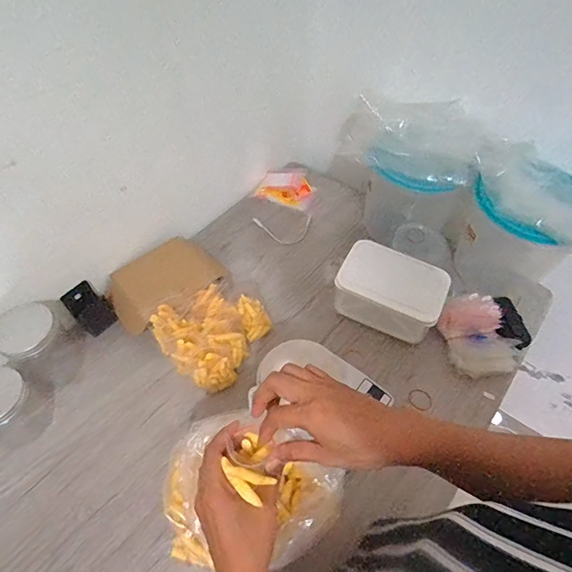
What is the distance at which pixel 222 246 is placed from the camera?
0.902 m

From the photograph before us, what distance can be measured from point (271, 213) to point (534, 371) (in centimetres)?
87.8

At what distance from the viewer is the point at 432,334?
29.53 inches

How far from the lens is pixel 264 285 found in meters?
0.843

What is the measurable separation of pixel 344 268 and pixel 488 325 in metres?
0.294

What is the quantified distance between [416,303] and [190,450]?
0.447 m

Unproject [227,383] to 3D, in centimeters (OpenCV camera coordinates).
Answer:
(-9.8, 16.2, 68.3)

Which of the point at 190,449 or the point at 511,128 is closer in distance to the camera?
the point at 190,449

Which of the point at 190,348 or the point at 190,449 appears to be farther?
the point at 190,348

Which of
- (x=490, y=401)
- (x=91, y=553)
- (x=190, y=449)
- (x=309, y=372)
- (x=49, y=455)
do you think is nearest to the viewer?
(x=309, y=372)

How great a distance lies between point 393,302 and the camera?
71.7 centimetres

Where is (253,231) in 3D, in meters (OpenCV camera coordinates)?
(-0.074, -0.124, 0.939)

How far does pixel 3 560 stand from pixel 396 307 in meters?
0.683

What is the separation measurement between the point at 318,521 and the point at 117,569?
1.052ft

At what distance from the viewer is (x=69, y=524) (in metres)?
0.588

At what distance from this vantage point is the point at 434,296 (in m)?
0.734

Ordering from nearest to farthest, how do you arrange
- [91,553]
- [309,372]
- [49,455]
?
[309,372] < [91,553] < [49,455]

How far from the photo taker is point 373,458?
1.162ft

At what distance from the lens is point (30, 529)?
58.1cm

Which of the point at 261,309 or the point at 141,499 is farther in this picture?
the point at 261,309

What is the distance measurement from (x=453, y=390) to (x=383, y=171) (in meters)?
0.425

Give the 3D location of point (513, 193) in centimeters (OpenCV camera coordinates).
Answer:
(38.6, -15.7, 69.8)

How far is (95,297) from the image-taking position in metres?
0.772
